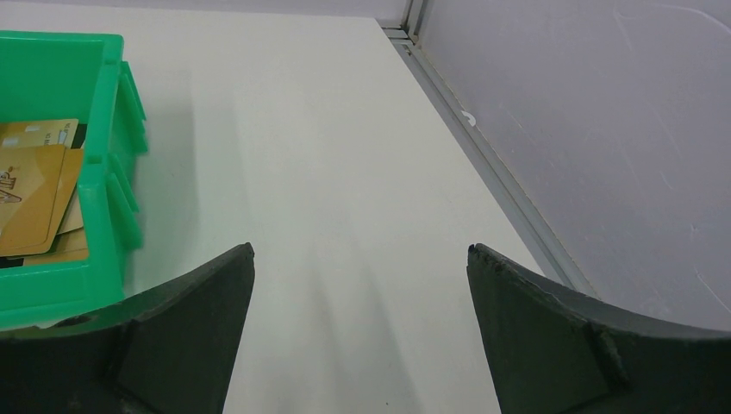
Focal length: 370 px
Estimate the camera's range to pixel (x=259, y=348). [mm] A rough figure will do. Answer: 220
What's the depth of pixel (x=203, y=30) in this frame in mm? A rough figure will do. Answer: 446
Which of pixel (x=384, y=371) and pixel (x=155, y=171) is at the front, depth-wise? Answer: pixel (x=384, y=371)
how far away is pixel (x=50, y=62) from the camera in this shot
[mm] A rough figure will do. Answer: 248
What depth does the camera see pixel (x=680, y=161) at in mm? A rough figure will do. Answer: 265
How far is pixel (x=407, y=58) from me, looking through this camera in mm? A rough figure will do. Answer: 519
